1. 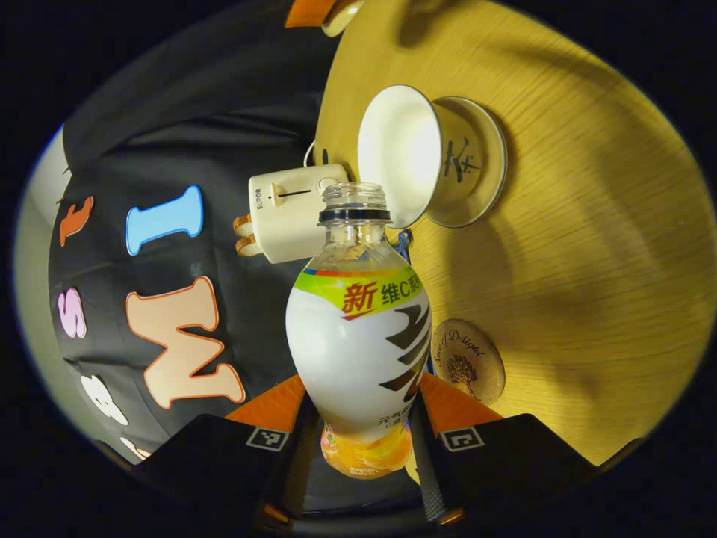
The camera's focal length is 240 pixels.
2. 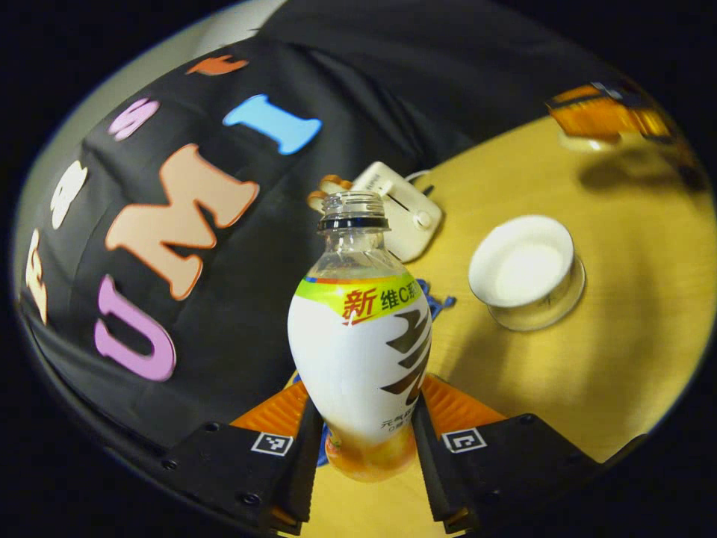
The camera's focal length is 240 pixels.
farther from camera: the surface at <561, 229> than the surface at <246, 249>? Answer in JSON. {"value": false}
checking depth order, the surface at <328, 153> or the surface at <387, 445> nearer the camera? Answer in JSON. {"value": "surface at <387, 445>"}
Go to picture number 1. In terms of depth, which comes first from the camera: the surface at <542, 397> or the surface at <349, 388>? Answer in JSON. {"value": "surface at <349, 388>"}
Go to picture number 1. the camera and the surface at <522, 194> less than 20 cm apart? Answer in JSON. {"value": true}
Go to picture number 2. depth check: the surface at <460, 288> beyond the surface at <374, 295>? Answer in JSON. {"value": true}
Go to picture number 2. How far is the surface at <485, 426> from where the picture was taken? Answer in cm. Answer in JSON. {"value_cm": 6.3}
